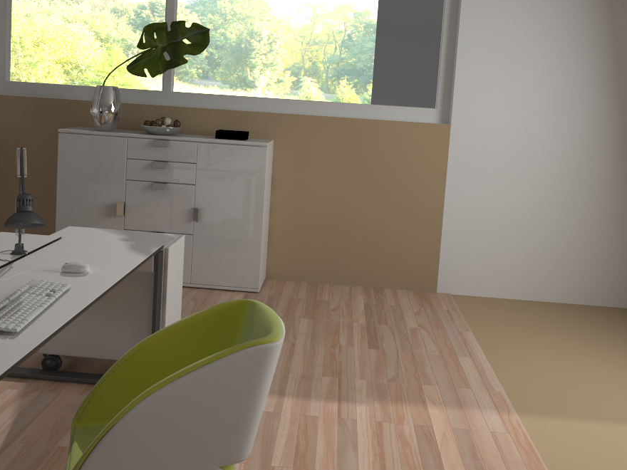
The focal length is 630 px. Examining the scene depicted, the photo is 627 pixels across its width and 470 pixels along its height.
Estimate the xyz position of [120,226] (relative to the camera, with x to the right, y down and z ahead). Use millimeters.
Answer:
(-1404, -67, 4578)

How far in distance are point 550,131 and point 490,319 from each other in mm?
1472

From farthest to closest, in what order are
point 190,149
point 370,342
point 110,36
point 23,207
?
point 110,36
point 190,149
point 370,342
point 23,207

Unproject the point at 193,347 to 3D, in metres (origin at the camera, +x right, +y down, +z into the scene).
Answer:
(-0.36, 0.33, 1.95)

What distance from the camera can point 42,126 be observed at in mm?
4827

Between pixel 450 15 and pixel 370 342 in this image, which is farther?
pixel 450 15

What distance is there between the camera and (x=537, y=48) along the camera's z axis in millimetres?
4521

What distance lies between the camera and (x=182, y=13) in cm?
470

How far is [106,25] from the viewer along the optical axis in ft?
15.6

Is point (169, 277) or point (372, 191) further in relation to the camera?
point (372, 191)

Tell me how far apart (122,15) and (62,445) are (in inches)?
131

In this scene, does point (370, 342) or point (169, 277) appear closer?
point (169, 277)

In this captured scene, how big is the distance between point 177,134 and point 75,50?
43.0 inches

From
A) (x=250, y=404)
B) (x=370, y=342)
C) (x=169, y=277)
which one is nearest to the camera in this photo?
(x=250, y=404)

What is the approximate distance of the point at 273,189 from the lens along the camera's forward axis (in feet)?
15.9

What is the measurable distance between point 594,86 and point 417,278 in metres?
1.95

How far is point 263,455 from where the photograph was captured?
2.65m

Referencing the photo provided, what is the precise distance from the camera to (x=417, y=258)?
4908 millimetres

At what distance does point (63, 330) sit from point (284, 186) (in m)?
2.14

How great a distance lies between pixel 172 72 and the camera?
4.78 metres

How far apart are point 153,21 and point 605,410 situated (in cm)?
397

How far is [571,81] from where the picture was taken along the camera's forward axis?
4.56m

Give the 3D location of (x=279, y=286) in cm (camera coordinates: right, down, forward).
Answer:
(-26, 38, 483)
